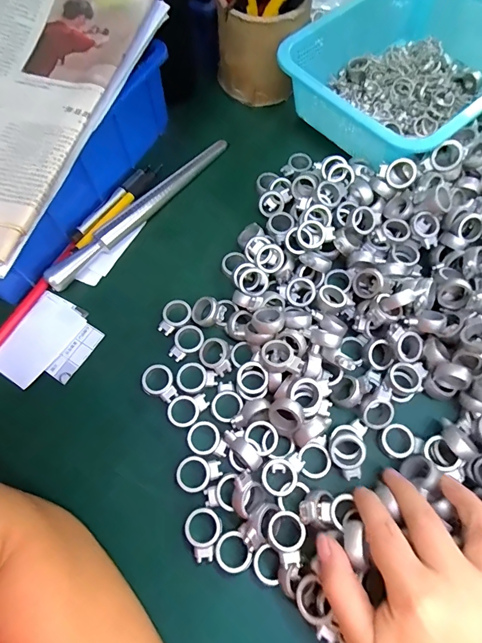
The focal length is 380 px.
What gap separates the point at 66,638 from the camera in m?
0.199

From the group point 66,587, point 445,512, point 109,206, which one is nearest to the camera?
point 66,587

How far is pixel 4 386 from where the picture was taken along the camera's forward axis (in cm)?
33.6

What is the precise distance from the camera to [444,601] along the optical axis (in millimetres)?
195

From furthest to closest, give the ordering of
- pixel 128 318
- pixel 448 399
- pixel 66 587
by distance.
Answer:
pixel 128 318 > pixel 448 399 > pixel 66 587

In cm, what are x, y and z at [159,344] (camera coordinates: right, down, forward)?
(-7.2, 2.1, 33.3)

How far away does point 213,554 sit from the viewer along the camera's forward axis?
26.5 centimetres

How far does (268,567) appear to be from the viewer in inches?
10.37

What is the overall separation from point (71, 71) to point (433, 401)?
0.413 m

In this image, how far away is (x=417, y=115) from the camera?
0.426 meters

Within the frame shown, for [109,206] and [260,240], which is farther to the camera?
[109,206]

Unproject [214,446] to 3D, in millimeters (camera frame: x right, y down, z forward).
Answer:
(-21, 98, 295)

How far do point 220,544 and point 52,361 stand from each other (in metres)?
0.205

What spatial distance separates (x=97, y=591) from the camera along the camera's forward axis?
22.6 centimetres

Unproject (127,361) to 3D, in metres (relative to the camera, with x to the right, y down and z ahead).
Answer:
(-0.099, 0.035, 0.326)

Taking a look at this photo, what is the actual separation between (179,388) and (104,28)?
316 mm

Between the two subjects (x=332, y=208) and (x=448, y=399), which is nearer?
(x=448, y=399)

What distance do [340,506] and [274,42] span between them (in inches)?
17.35

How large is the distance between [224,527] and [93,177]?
32.5 cm

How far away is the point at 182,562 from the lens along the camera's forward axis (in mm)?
267

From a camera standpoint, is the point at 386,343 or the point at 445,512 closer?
the point at 445,512

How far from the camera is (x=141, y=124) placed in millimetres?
391

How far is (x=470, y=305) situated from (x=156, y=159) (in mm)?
344
